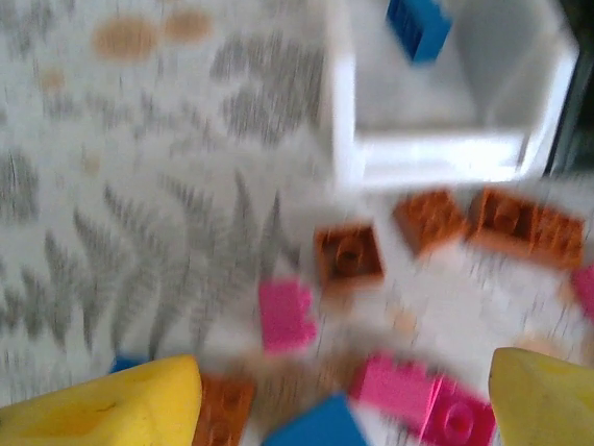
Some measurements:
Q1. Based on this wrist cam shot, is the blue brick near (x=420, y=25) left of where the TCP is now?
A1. No.

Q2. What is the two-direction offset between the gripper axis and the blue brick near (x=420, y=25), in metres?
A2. Right: 0.052 m, up: 0.073 m.

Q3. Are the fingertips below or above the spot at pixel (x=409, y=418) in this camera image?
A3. Above.

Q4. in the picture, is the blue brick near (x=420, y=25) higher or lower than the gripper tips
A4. Higher.

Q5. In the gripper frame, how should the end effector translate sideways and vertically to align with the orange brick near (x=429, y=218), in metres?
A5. Right: 0.048 m, down: 0.022 m.

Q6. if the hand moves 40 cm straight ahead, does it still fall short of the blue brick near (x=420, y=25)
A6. No.

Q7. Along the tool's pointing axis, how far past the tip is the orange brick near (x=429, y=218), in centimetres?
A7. 13.1 cm.

